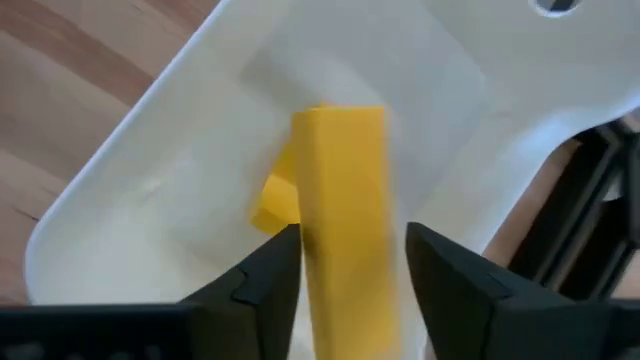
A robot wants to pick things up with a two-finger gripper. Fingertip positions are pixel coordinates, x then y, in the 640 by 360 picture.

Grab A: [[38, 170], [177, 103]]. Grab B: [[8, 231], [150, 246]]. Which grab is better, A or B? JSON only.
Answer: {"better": "B", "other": "slips"}

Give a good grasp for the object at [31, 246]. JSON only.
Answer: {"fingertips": [[31, 208], [125, 195]]}

